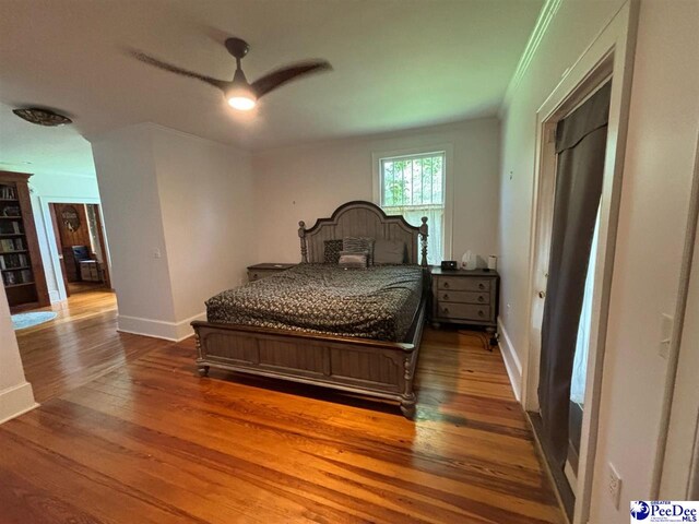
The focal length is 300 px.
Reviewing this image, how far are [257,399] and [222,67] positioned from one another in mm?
2625

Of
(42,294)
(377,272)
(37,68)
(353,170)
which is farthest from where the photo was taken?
(42,294)

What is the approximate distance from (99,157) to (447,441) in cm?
489

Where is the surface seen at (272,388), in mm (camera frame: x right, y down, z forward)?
(-678, 1111, 2602)

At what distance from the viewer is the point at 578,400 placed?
1.98m

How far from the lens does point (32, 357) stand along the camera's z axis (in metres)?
3.34

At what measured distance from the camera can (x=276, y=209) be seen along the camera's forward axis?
5.00 metres

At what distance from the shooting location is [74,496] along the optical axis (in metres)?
1.61

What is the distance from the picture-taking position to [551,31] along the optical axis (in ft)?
5.66

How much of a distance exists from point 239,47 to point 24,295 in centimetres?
670

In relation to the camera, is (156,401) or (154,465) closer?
(154,465)

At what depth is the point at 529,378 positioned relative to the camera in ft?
6.91

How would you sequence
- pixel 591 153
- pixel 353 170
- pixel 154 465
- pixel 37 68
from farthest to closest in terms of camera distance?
pixel 353 170, pixel 37 68, pixel 154 465, pixel 591 153

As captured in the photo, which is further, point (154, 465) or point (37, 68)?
point (37, 68)

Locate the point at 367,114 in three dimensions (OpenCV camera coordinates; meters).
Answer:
(0.20, -1.67, 3.34)

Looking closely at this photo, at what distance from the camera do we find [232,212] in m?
4.64

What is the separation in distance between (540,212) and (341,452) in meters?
1.99

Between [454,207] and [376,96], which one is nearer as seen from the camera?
[376,96]

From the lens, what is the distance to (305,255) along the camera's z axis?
470 cm

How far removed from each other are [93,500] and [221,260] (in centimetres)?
321

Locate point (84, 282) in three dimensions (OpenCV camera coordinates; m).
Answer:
(-6.87, 0.52, 7.66)

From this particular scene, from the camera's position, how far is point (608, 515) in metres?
1.10

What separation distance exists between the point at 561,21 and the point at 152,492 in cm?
336
